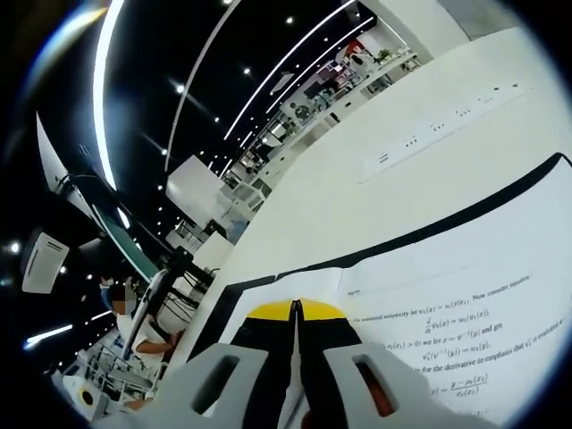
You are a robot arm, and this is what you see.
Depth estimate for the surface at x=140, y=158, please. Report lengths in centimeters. 277.4
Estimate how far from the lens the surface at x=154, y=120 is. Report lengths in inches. 93.9
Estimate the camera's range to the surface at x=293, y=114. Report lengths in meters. 5.075
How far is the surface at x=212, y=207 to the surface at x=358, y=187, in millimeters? 4327
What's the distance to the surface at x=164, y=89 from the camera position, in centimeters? 202.2
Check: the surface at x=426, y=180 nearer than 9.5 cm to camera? no
